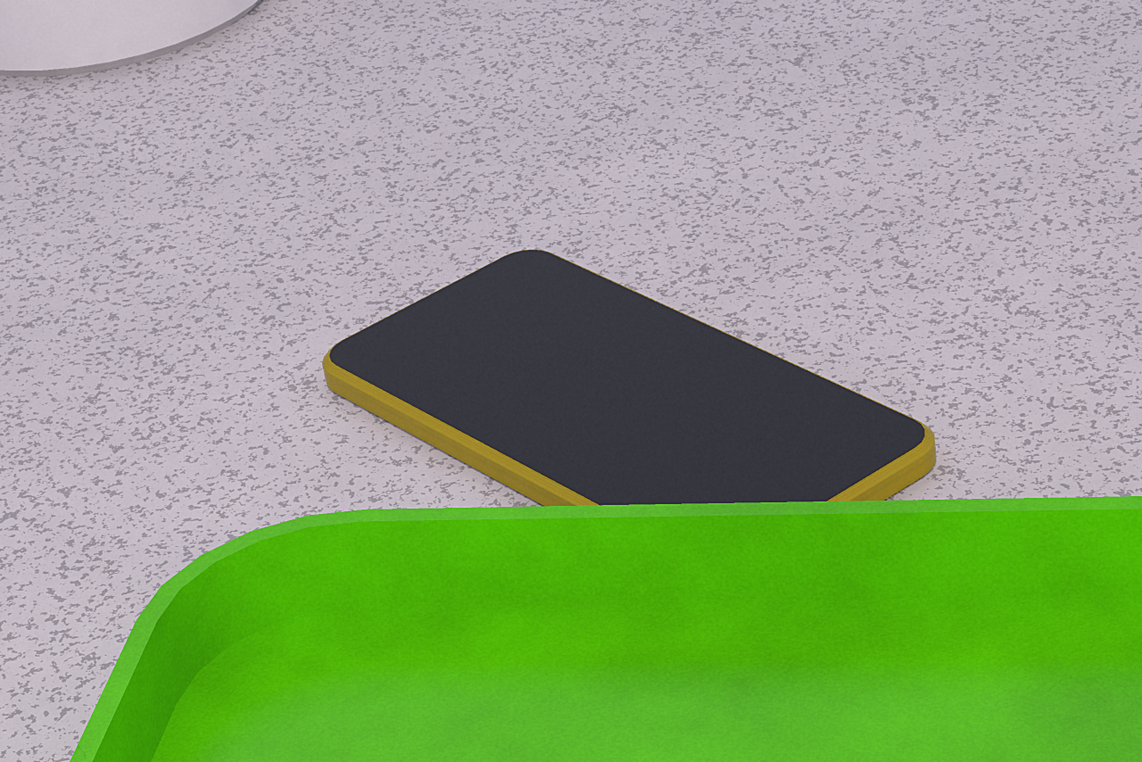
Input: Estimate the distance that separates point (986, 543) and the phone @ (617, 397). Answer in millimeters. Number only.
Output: 115
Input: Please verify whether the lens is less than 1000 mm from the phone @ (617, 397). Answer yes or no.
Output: yes
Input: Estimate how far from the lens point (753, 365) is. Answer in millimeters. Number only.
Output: 768
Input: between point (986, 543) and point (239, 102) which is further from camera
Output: point (239, 102)
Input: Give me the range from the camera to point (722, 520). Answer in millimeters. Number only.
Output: 688
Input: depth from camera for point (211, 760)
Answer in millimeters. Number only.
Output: 674
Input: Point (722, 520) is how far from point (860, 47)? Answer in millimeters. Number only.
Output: 268
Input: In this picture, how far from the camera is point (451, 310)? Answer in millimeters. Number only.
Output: 809
